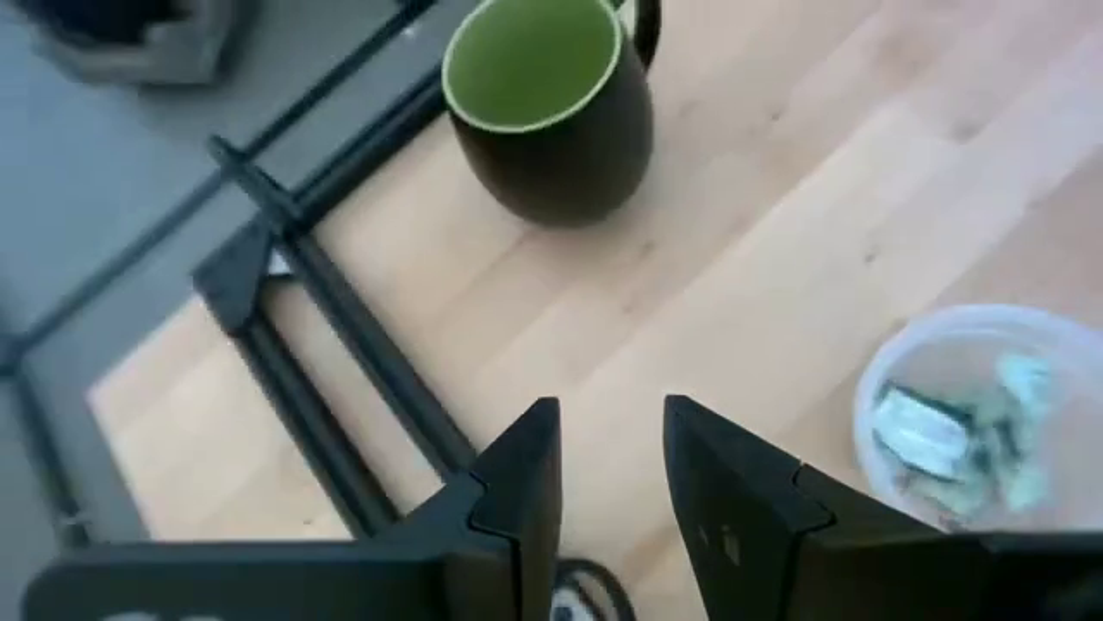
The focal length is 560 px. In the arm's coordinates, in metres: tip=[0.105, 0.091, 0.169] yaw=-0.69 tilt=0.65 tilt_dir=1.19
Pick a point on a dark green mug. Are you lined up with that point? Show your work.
Dark green mug: at (545, 66)
Going straight down, the gripper lands at: (661, 445)
Gap right in the picture ≈ -0.039 m
Gap up in the picture ≈ 0.168 m
Picture right, in the arm's axes = (cos(yaw), sin(yaw)) = (cos(-0.69), sin(-0.69)) = (0.771, -0.637)
Picture up, in the arm's axes = (-sin(yaw), cos(yaw)) = (0.637, 0.771)
Move = gap right · picture right + gap up · picture up = -0.039 · (0.771, -0.637) + 0.168 · (0.637, 0.771) = (0.077, 0.154) m
Goal = tip + move = (0.105, 0.091) + (0.077, 0.154) = (0.182, 0.245) m
Distance to move = √(0.077² + 0.154²) = 0.172 m
Lined up (within 0.02 m)? 0.172 ≥ 0.02, so no
